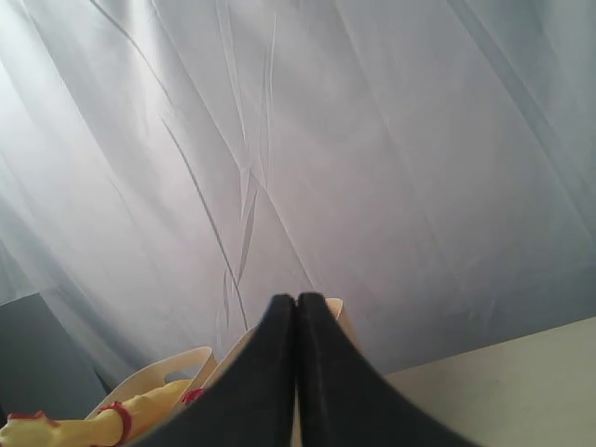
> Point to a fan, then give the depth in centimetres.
Not visible
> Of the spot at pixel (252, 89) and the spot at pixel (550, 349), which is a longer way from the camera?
spot at pixel (252, 89)
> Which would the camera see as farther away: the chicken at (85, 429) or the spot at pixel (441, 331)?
spot at pixel (441, 331)
